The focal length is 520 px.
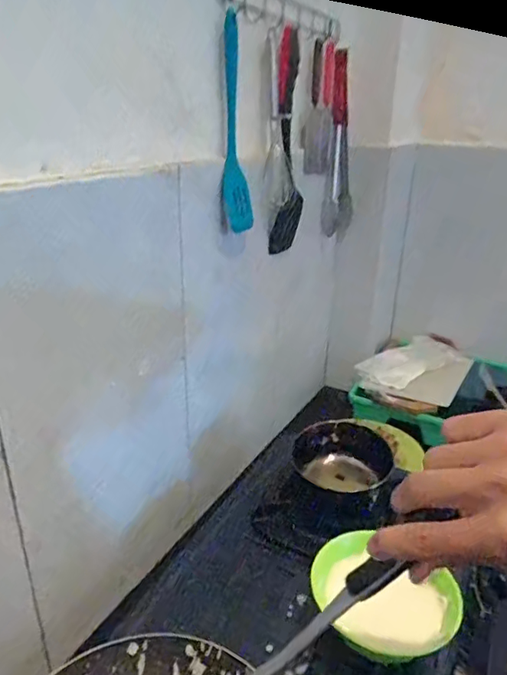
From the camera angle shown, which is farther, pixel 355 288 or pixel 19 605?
pixel 355 288

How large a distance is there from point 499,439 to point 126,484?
21.74 inches

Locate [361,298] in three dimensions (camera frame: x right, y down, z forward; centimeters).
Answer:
(28.6, -10.5, 138.8)

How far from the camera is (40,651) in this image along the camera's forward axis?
61.9cm

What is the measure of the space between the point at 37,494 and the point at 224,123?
53.0cm

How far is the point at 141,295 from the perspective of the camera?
690 millimetres

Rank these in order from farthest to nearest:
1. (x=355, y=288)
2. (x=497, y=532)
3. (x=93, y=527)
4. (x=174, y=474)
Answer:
(x=355, y=288) → (x=174, y=474) → (x=93, y=527) → (x=497, y=532)

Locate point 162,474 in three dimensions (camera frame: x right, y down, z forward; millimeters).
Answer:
(-134, 203, 774)

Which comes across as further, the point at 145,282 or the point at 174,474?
the point at 174,474

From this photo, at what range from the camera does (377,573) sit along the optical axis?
0.337 m

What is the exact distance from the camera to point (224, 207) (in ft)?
2.463

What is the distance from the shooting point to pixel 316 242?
115.5 cm

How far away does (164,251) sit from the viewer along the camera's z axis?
2.238ft

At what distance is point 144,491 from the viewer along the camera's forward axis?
75.0 cm

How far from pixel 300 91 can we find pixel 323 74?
8.8 cm

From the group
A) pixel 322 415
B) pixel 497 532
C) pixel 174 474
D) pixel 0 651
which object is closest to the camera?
pixel 497 532

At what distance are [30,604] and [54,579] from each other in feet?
0.119

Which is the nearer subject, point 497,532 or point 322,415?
point 497,532

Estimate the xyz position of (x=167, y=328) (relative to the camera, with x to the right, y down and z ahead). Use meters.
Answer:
(-0.120, -0.012, 0.732)

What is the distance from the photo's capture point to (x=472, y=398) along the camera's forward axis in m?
1.113

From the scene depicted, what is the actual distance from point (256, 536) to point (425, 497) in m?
0.458

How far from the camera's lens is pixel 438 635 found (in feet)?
1.699

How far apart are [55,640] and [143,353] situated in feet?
1.204
